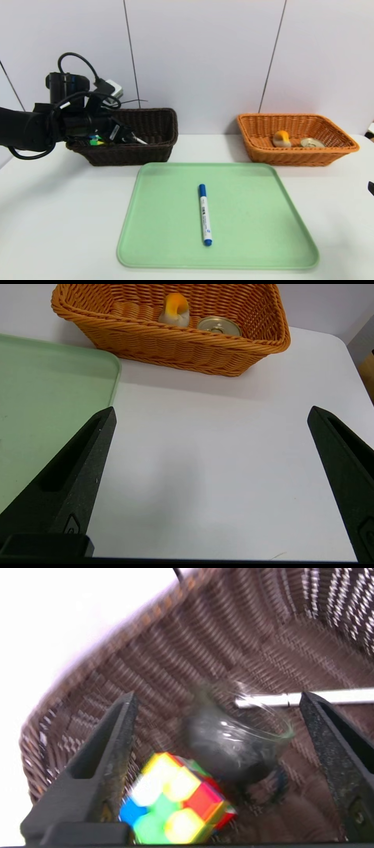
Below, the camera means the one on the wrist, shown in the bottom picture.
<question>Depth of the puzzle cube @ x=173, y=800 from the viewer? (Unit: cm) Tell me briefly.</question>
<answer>The puzzle cube @ x=173, y=800 appears at a camera distance of 16.8 cm.</answer>
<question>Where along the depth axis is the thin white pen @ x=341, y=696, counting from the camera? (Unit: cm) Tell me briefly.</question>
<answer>Relative to the camera, the thin white pen @ x=341, y=696 sits at a depth of 20.1 cm.</answer>
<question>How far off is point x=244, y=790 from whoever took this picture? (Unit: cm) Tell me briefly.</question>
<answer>The camera is separated from point x=244, y=790 by 21.2 cm.</answer>
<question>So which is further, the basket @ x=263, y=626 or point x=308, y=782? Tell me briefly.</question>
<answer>Of the basket @ x=263, y=626 and point x=308, y=782, the one farther from the camera is the basket @ x=263, y=626.</answer>
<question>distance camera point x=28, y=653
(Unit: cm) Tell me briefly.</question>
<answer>In this image, the depth of point x=28, y=653 is roughly 18.2 cm.</answer>
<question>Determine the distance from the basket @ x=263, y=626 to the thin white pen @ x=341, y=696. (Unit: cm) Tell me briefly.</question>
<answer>The estimated distance from the thin white pen @ x=341, y=696 to the basket @ x=263, y=626 is 9.5 cm.</answer>
